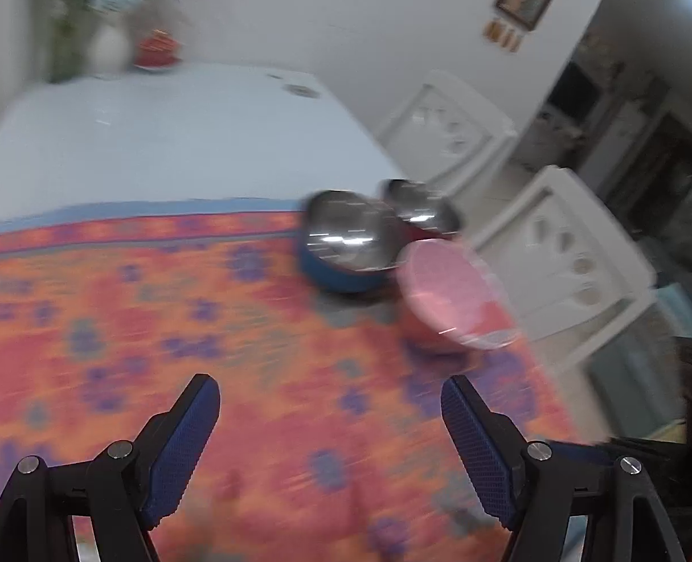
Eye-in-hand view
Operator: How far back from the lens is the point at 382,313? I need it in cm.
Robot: 37.9 cm
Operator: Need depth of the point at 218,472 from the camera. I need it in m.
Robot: 0.218 m
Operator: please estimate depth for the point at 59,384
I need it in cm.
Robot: 20.1 cm
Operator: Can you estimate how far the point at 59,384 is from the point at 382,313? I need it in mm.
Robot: 325 mm
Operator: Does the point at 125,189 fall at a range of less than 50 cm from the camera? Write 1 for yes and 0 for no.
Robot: 1
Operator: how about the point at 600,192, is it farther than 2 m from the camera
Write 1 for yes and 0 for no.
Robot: 1
